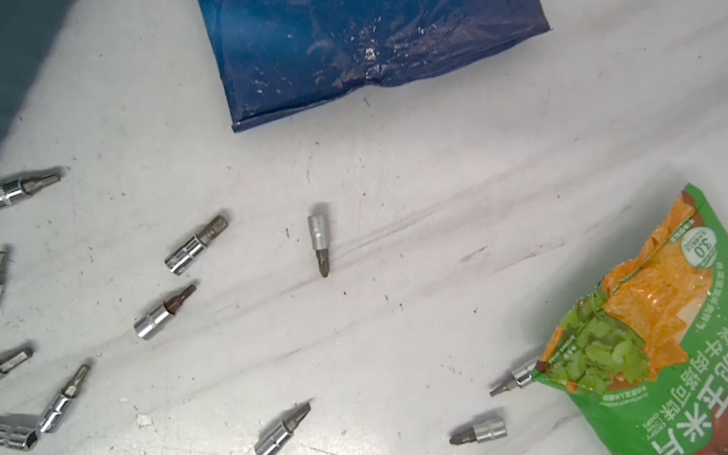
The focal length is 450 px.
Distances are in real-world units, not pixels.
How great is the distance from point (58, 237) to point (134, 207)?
4.4cm

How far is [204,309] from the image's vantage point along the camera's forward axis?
254 millimetres

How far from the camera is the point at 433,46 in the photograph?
239 mm

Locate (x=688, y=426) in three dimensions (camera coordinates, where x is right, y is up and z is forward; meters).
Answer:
(0.171, -0.098, 0.225)

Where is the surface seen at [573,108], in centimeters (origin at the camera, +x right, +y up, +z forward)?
(12.0, 6.3, 25.6)

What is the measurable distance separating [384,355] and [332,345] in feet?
0.098

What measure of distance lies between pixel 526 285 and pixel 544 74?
0.369 ft

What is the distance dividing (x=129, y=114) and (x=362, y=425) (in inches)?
8.11

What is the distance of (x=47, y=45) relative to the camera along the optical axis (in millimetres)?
247

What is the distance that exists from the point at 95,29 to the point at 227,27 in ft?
0.251

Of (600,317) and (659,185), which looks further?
(659,185)

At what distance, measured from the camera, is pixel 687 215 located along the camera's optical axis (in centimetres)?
23.4

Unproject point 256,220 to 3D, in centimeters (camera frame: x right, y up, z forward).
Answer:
(-5.9, 0.3, 25.4)

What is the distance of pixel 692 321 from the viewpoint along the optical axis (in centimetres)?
23.6

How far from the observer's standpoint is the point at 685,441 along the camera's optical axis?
0.226 metres

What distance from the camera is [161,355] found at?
9.98 inches

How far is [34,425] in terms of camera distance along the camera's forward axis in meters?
0.252

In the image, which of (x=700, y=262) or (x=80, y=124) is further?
(x=80, y=124)

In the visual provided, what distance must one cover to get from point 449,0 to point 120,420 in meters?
0.278

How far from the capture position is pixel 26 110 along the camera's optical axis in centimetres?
25.2
